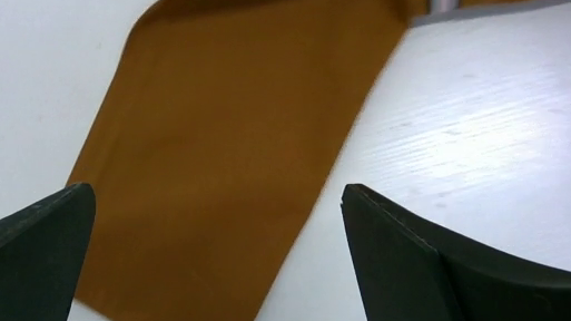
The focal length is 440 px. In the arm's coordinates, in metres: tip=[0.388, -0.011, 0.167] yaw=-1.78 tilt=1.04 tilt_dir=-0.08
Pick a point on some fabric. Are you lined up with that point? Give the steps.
Fabric: pixel (245, 77)
Going straight down, the gripper lands at: (277, 201)
Offset right in the image ≈ -0.021 m
Offset up in the image ≈ 0.091 m
Image right, in the arm's axes = (cos(yaw), sin(yaw)) = (cos(-1.78), sin(-1.78)) = (-0.208, -0.978)
Image up, in the arm's axes = (-sin(yaw), cos(yaw)) = (0.978, -0.208)
Move = offset right · image right + offset up · image up = -0.021 · (-0.208, -0.978) + 0.091 · (0.978, -0.208) = (0.093, 0.002) m
Target = tip + move = (0.388, -0.011) + (0.093, 0.002) = (0.481, -0.009) m
Length of the move = √(0.093² + 0.002²) = 0.093 m
Lined up (within 0.02 m)? 0.093 ≥ 0.02, so no
